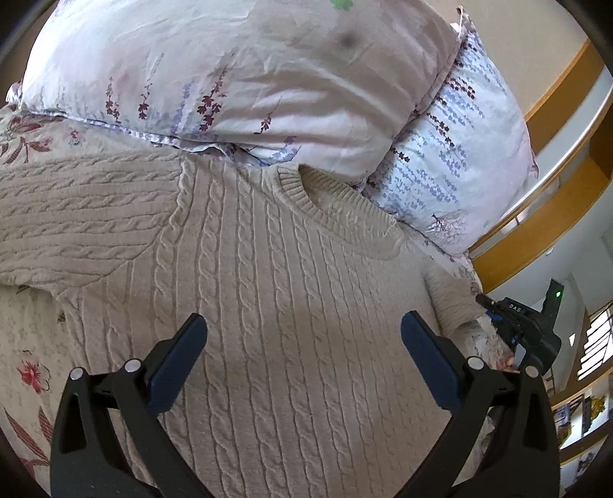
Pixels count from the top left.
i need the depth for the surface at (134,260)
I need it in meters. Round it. Roughly 0.12 meters.
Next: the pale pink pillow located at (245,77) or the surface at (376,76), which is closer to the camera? That would be the pale pink pillow located at (245,77).
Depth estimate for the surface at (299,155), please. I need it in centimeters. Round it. I'd estimate 24 centimeters.
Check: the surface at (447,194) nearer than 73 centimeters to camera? yes
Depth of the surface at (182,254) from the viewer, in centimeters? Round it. About 15 centimeters.
